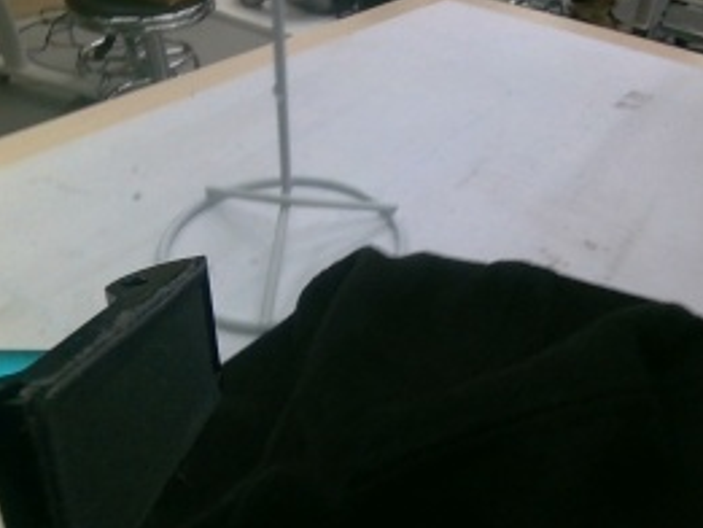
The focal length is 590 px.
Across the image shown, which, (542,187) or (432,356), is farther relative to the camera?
(542,187)

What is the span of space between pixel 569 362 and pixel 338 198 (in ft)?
0.827

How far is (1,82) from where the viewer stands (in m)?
1.955

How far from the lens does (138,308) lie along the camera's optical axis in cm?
7.3

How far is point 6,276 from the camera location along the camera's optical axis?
0.334m

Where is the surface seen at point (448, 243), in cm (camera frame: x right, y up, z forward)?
(5.9, 1.2, 35.0)

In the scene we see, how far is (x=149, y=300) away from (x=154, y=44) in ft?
5.185

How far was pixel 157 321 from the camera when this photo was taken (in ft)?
0.246

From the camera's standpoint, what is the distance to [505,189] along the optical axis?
39.5cm

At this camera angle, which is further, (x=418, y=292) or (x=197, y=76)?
(x=197, y=76)

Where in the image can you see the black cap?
(513, 424)

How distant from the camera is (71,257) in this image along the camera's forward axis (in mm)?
345

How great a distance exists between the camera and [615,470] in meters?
0.136

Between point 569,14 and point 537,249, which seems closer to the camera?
point 537,249

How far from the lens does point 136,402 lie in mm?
70

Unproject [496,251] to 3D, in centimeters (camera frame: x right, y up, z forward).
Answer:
(8.8, 0.7, 34.3)

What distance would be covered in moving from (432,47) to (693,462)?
537 millimetres

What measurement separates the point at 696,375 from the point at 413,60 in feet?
1.546
